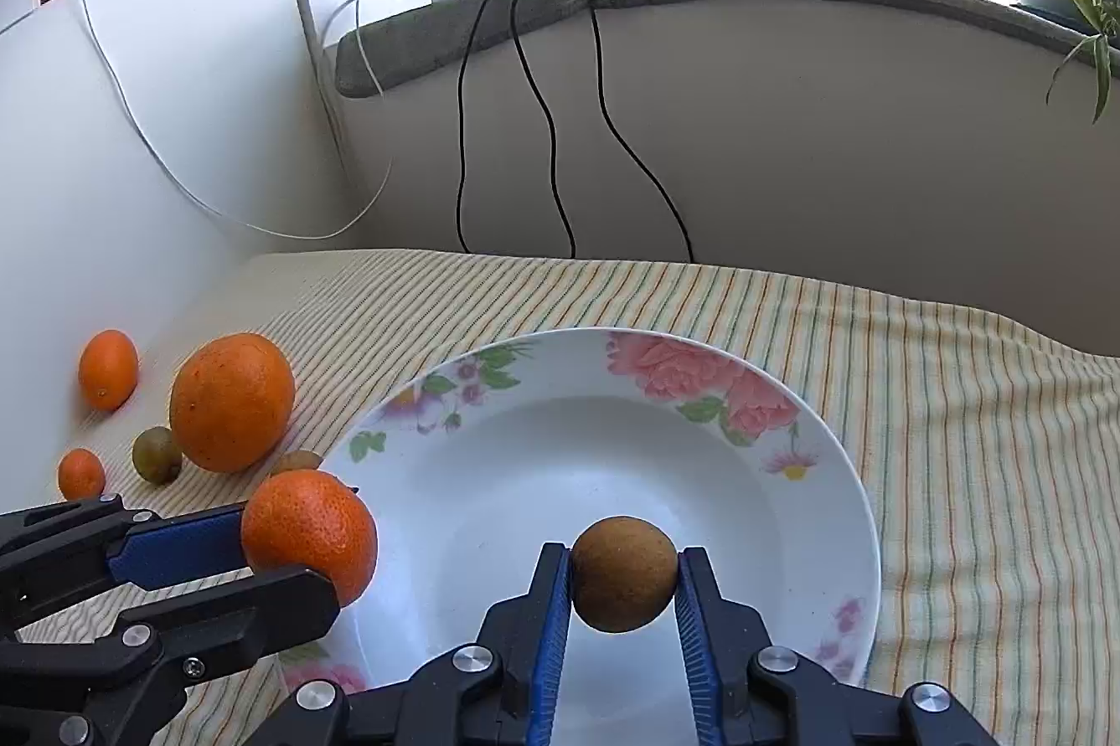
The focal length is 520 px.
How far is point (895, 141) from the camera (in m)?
0.300
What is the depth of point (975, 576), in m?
0.138
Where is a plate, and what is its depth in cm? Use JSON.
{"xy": [824, 454], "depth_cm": 14.3}
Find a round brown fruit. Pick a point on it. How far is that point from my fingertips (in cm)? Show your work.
Where the fingertips would meet: at (622, 572), depth: about 12.9 cm
Round brown fruit: at (625, 585), depth: about 10.5 cm
Ahead = object depth - fingertip depth = 10.5 - 12.9 = -2.4 cm
Right of the fingertips: about 0.0 cm
Down from the fingertips: about -0.4 cm
Total distance = sqrt(ahead^2 + right^2 + down^2) = sqrt((-2.4)^2 + 0.0^2 + (-0.4)^2) = 2.4 cm
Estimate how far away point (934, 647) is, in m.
0.124
